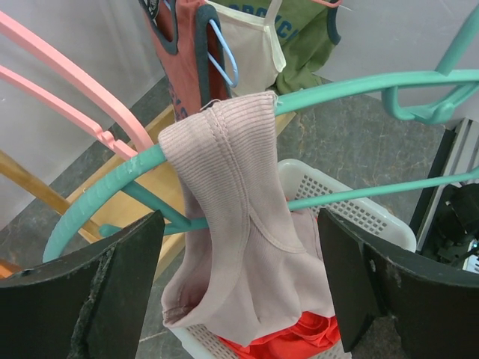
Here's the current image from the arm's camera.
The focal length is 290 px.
* **the red cloth at (315,333) left-right offset from the gripper axis:** 10.6cm to the right
* **finger-to-basket at (303,181) gap:** 41.4cm
* **the red cloth at (315,333) depth along approach from the fingertips:** 1.8cm
